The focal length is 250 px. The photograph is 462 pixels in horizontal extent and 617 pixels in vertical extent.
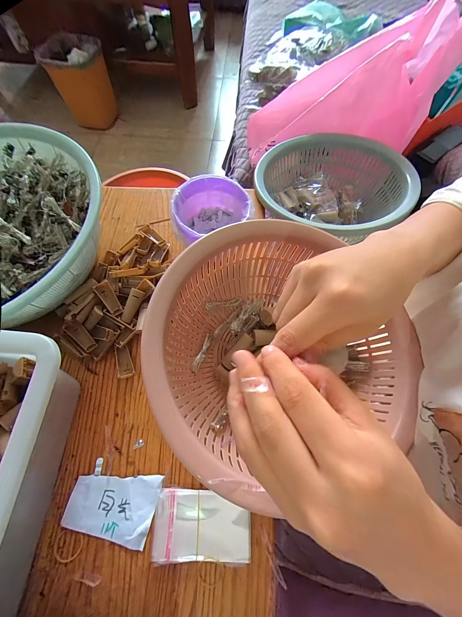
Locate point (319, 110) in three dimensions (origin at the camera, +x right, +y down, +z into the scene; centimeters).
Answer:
(18.1, -40.4, 51.5)

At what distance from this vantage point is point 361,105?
19.05 inches

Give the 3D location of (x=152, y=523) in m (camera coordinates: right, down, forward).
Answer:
(-0.090, 0.245, 0.287)

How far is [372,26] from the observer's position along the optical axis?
63.8 cm

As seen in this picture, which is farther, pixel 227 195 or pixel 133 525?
pixel 227 195

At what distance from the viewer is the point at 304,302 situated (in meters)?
0.156

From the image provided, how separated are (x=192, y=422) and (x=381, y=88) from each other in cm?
64.1

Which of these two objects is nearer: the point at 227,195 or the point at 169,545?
the point at 169,545

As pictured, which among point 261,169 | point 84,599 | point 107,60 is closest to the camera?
point 84,599

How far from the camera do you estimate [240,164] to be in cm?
67.1

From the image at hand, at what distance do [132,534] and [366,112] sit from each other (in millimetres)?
762

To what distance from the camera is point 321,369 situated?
0.141 metres

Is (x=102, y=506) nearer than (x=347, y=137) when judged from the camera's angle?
Yes

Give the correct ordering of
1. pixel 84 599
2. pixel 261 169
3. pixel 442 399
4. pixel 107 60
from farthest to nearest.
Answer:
pixel 107 60 → pixel 261 169 → pixel 84 599 → pixel 442 399

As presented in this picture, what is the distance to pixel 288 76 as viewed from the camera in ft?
2.053

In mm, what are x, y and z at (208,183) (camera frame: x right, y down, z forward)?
(-33, -184, 373)

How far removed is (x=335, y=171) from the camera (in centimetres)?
56.1

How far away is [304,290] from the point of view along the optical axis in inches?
6.21

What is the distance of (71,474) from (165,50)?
175.3cm

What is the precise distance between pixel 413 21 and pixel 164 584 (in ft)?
2.816

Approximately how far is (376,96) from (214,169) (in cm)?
106.8

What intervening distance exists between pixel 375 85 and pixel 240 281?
46.1 cm

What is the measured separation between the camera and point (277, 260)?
1.113 feet
